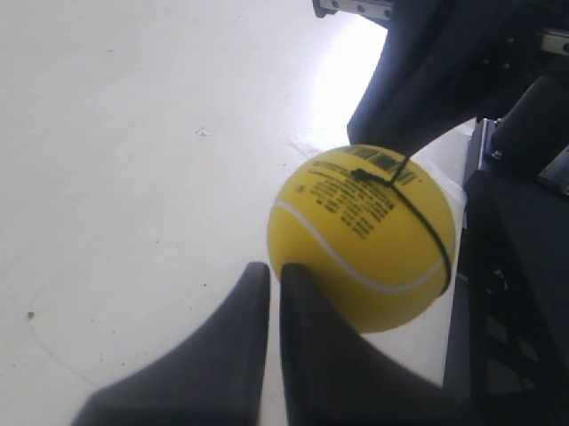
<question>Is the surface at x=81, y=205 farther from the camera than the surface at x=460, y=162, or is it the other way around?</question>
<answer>The surface at x=460, y=162.</answer>
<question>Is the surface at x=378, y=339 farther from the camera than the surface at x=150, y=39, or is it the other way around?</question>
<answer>The surface at x=150, y=39.</answer>
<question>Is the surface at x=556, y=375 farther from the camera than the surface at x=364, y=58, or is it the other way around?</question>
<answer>The surface at x=364, y=58.</answer>
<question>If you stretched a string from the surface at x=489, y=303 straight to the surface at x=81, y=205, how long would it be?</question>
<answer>Approximately 0.285 m.</answer>
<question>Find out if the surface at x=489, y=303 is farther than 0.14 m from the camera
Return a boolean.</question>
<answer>True</answer>
